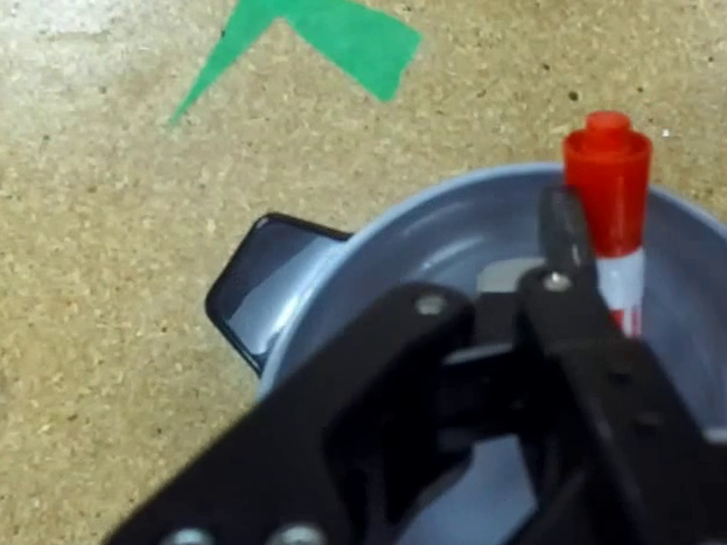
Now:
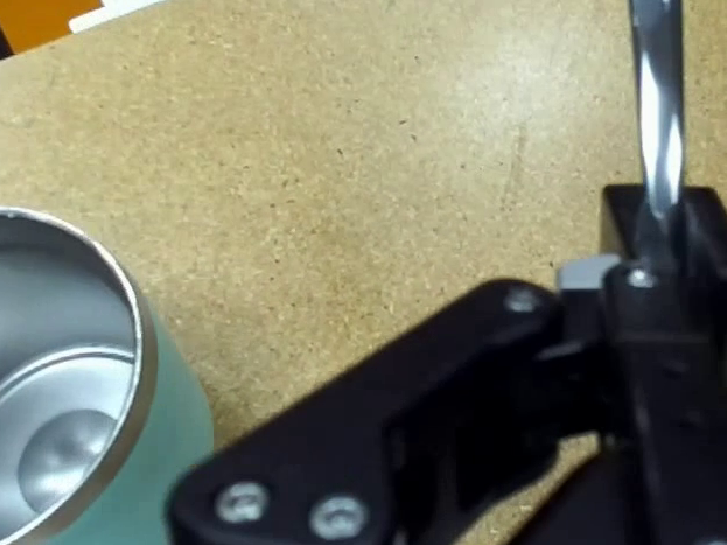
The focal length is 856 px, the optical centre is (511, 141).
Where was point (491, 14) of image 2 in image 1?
out of view
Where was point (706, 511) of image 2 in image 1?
on the gripper
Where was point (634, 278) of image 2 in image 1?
on the gripper
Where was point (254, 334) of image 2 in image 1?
out of view
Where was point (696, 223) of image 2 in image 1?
on the gripper
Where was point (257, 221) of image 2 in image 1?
out of view
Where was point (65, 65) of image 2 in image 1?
out of view
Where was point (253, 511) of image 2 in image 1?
on the gripper
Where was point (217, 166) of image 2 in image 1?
out of view
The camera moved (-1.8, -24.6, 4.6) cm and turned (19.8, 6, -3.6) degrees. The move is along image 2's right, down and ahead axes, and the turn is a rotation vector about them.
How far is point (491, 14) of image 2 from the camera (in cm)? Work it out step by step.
In image 1: out of view, so can't triangulate
Estimated depth: about 41.7 cm
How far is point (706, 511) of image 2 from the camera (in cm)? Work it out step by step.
In image 1: it moves with the camera, so can't triangulate
Estimated depth: about 7.4 cm
